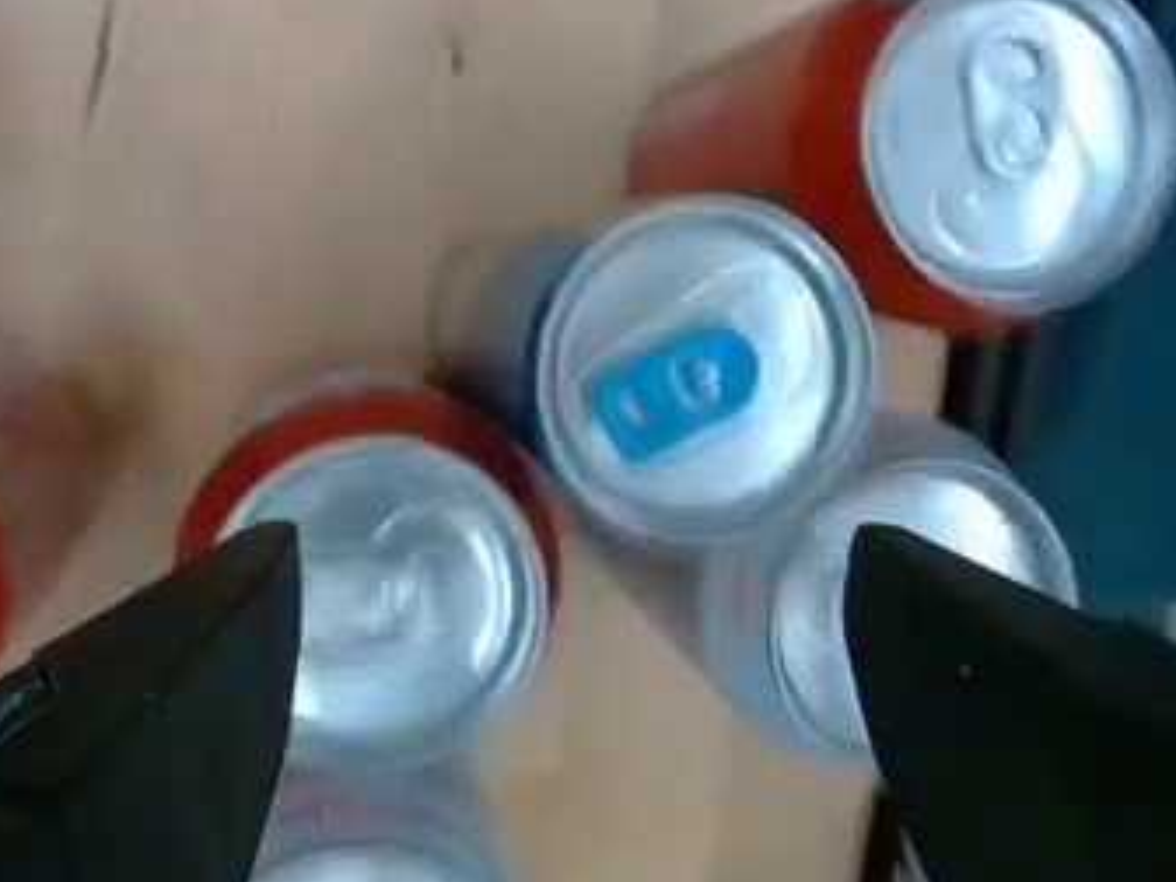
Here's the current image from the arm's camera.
[request] How far away does the red-and-silver aluminium can @ x=379, y=463 sit from the point where this was shot?
[reply] 6.8 inches.
[request] Teleop here, how wide is the silver can @ x=1027, y=106 so I can set the jaws?
[reply] 2.1 inches.
[request] what is distance of the silver can @ x=1027, y=106 to the camera
[reply] 7.0 inches.
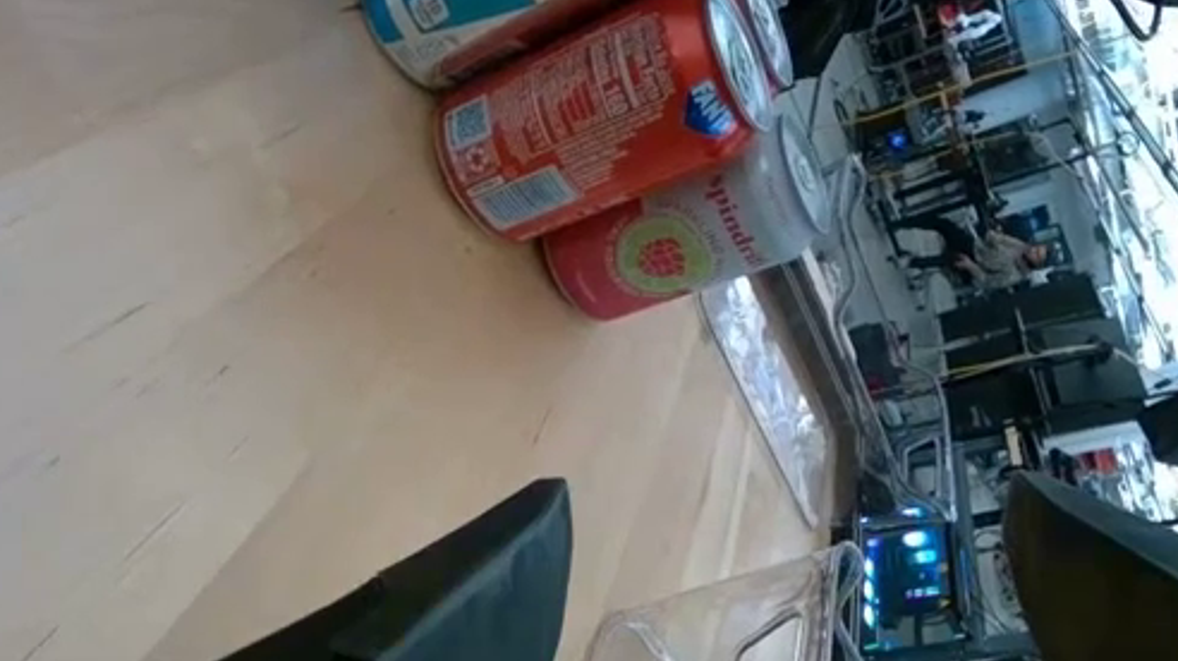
[request] How far away does the can @ x=633, y=104 sit from the point where this was shot?
[reply] 10.4 inches.
[request] Teleop here, how wide is the can @ x=633, y=104 so I can set the jaws?
[reply] 2.4 inches.
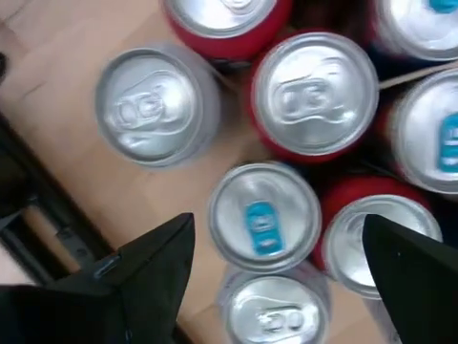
[request] How far away does the silver-topped can @ x=313, y=89 sit from the point where this was shot?
[reply] 5.5 inches.
[request] Teleop here, how wide is the silver-topped can @ x=313, y=89 so I can set the jaws?
[reply] 2.3 inches.
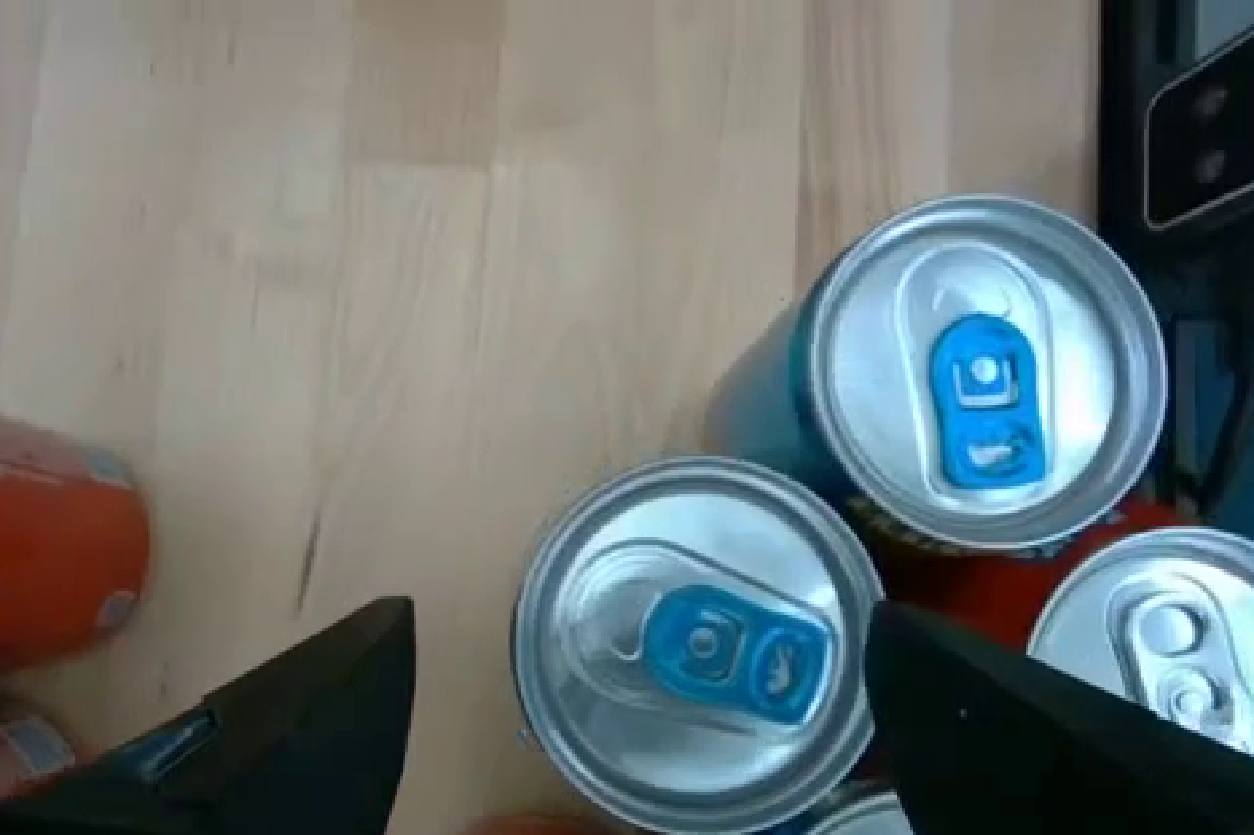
[request] How far away does the red can @ x=989, y=592 sit from the point where this was shot?
[reply] 5.6 inches.
